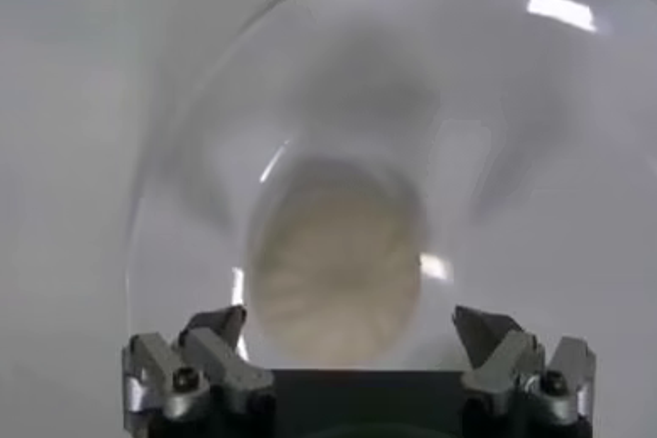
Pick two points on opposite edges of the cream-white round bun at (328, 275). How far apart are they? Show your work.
Real size ~ 8.3 cm
Edge pixels: (251, 275), (419, 275)
Size in pixels = 419 - 251 = 168 px
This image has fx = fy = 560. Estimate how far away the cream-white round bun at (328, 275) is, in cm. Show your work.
Distance from the camera = focal length * real size / size in pixels = 560 * 8.3 / 168 = 27.7 cm
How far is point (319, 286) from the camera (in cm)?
27.2
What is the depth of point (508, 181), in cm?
27.6
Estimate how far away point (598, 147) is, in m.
0.275
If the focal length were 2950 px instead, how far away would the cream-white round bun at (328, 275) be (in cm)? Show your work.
Distance from the camera = focal length * real size / size in pixels = 2950 * 8.3 / 168 = 145.7 cm
